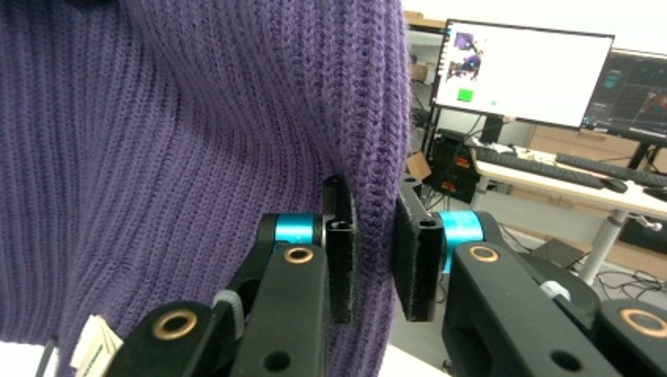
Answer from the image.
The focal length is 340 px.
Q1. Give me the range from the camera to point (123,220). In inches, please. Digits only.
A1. 6.1

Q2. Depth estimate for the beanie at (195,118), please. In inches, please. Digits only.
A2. 5.8

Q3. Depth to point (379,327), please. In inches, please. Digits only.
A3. 3.7

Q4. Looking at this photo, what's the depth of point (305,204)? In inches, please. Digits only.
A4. 5.2

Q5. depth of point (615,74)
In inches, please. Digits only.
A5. 53.6

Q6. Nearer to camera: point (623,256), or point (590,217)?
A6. point (590,217)

